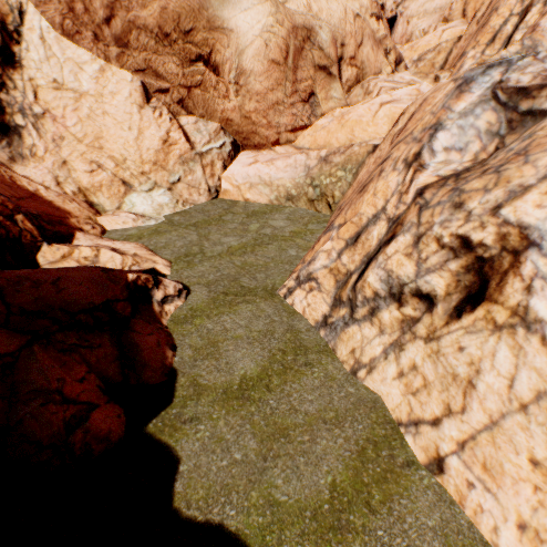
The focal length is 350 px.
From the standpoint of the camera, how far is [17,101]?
15741mm

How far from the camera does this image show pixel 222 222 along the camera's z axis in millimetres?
16238

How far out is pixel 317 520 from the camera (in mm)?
5573

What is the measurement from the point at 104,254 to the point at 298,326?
7212 millimetres

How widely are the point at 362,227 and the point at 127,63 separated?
15349 mm

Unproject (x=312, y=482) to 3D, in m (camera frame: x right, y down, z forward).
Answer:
(0.70, 3.70, 6.12)

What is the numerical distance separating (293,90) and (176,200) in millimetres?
8990

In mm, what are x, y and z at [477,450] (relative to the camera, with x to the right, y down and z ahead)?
(3492, 3023, 5927)

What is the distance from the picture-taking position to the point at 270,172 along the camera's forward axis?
1863cm

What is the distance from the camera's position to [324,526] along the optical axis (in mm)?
5513

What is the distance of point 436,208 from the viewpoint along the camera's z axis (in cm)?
703

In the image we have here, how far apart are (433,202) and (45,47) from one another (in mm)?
18729

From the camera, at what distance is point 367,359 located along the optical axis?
322 inches

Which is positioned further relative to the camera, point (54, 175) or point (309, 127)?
point (309, 127)

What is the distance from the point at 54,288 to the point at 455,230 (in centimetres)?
912

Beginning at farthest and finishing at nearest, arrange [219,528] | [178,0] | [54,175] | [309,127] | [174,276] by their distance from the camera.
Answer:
[309,127] > [178,0] > [54,175] > [174,276] > [219,528]

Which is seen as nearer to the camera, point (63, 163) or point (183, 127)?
point (63, 163)

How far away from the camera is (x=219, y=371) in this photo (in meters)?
8.30

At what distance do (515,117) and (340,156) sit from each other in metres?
8.80

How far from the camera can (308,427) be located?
23.2ft

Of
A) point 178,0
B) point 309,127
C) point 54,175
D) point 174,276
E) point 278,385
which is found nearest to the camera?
point 278,385

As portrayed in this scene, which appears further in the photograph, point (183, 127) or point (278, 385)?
point (183, 127)

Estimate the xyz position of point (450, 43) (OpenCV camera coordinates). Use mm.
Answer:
(17323, -22436, 35689)
